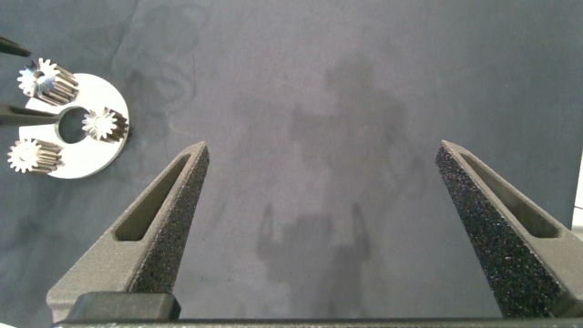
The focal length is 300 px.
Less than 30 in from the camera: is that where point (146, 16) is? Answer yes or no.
yes

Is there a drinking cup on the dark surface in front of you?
No, there isn't.

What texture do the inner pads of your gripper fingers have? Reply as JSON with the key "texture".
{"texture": "speckled"}

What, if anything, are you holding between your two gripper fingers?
Nothing.

